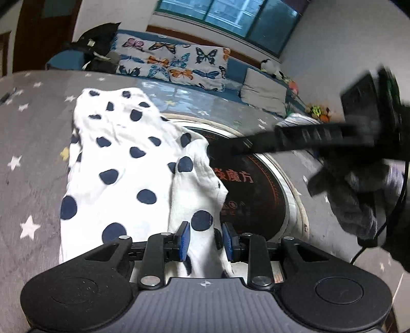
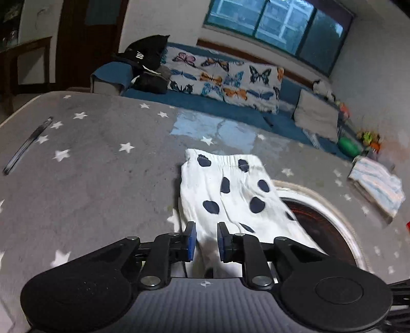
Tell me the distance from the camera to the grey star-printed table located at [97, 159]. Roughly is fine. roughly 23 cm
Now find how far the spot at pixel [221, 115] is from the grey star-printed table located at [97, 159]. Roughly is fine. roughly 115 cm
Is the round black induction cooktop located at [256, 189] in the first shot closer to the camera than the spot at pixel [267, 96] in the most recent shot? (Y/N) Y
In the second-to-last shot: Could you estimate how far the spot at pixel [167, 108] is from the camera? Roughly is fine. roughly 35 cm
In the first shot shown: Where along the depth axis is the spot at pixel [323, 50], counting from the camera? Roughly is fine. roughly 176 cm
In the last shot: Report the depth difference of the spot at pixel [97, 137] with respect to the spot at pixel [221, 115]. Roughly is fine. roughly -101 cm
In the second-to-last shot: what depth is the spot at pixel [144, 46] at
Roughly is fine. roughly 136 cm
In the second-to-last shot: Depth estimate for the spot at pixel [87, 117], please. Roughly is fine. roughly 22 cm
